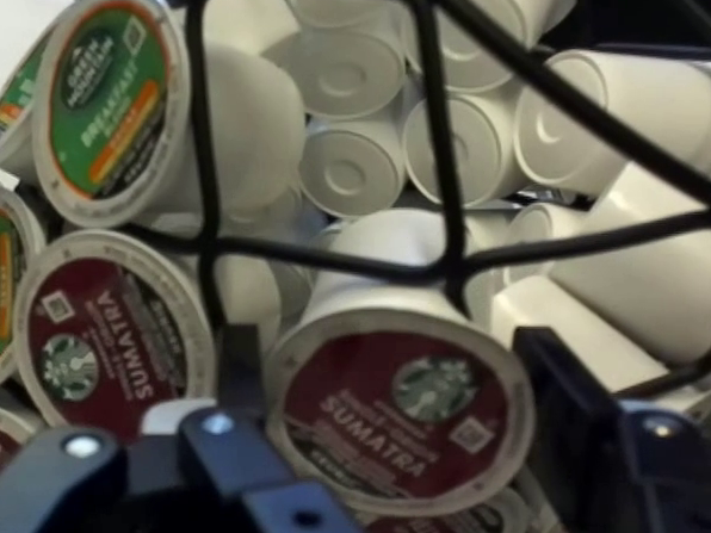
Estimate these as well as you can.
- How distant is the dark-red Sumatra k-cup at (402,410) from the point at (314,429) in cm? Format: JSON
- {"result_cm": 1.7}
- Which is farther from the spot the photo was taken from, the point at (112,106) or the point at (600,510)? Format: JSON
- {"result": "point at (112,106)"}
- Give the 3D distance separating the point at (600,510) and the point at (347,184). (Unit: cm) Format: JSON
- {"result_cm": 16.6}
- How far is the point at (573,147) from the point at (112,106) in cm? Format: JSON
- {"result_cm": 12.8}
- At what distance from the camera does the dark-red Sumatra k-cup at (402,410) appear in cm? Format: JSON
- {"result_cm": 15.9}
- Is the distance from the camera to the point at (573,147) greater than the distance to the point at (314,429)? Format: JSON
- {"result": true}
